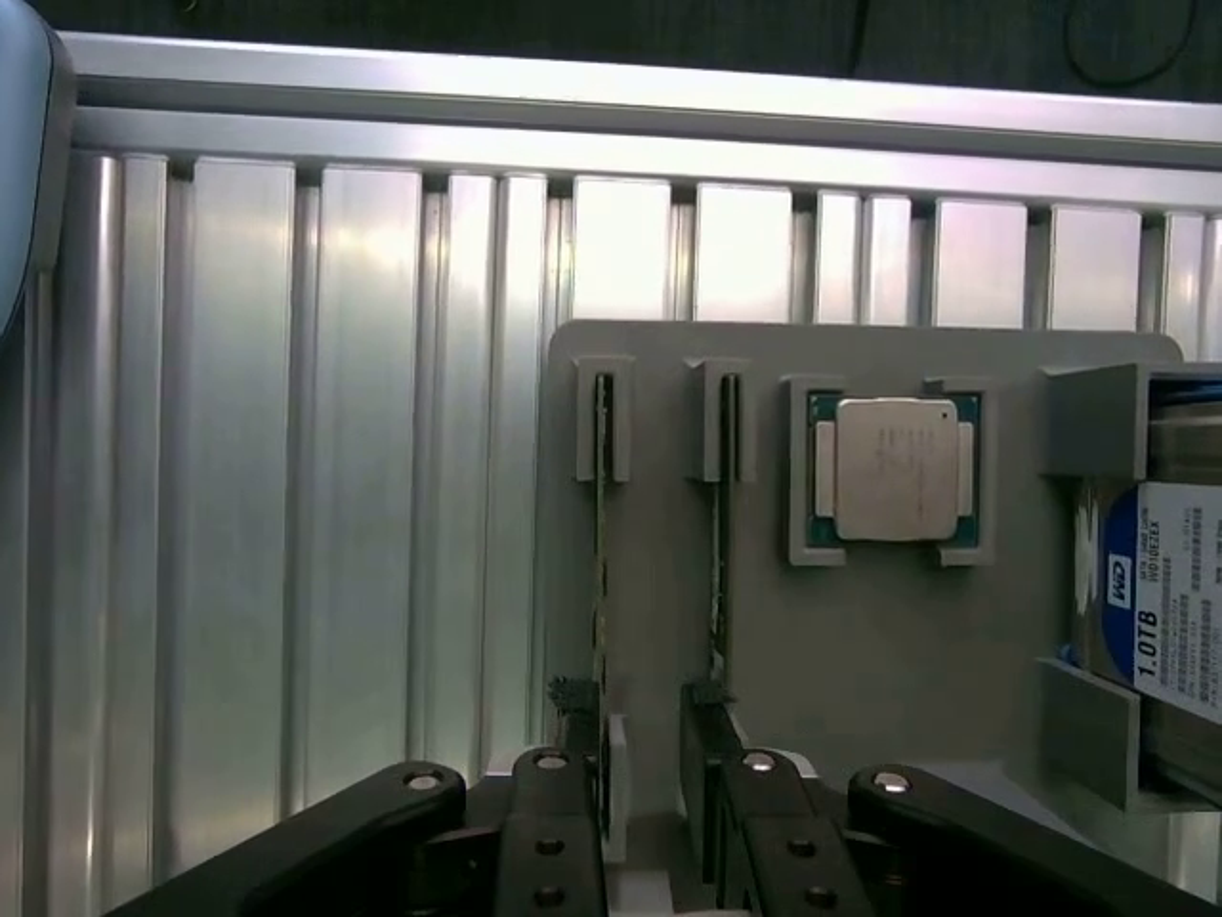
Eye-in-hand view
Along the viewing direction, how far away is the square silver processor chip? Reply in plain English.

22.5 centimeters, roughly.

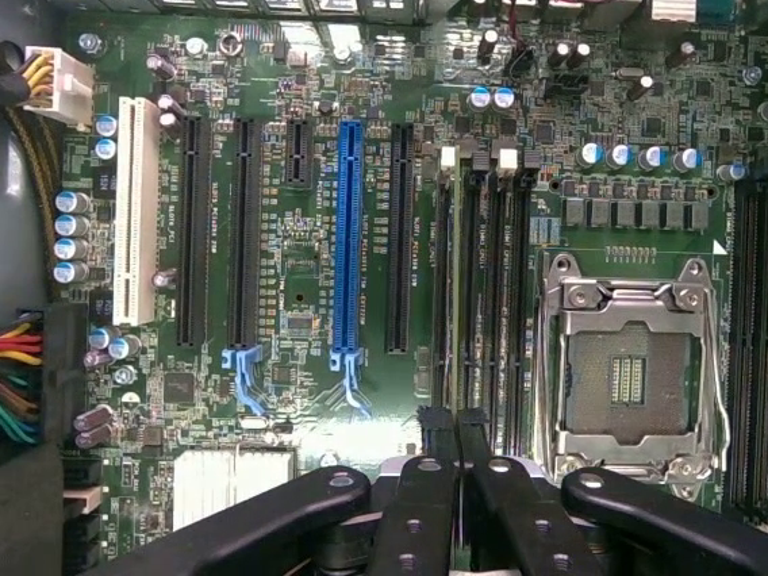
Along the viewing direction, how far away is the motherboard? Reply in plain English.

21.3 centimeters, roughly.

